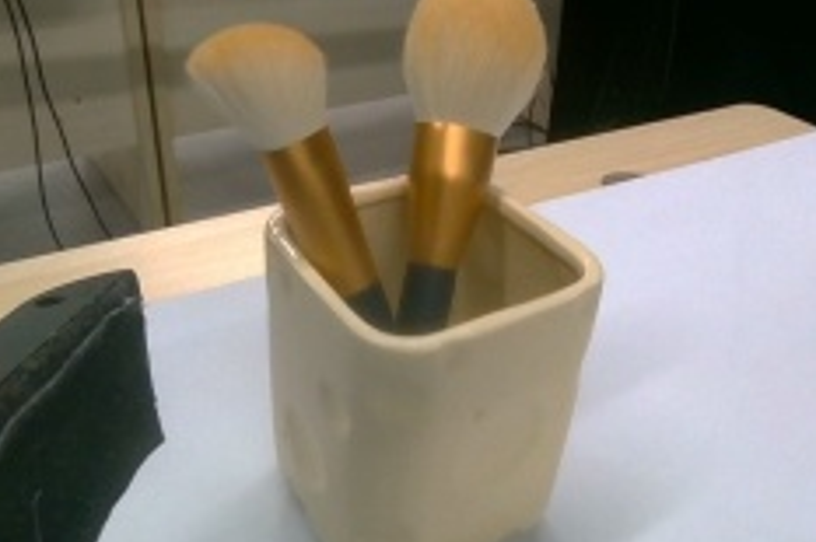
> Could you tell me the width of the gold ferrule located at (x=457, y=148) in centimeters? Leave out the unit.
2.2
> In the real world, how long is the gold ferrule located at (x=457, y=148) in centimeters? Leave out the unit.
4.3
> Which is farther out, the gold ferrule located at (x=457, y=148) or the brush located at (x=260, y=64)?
gold ferrule
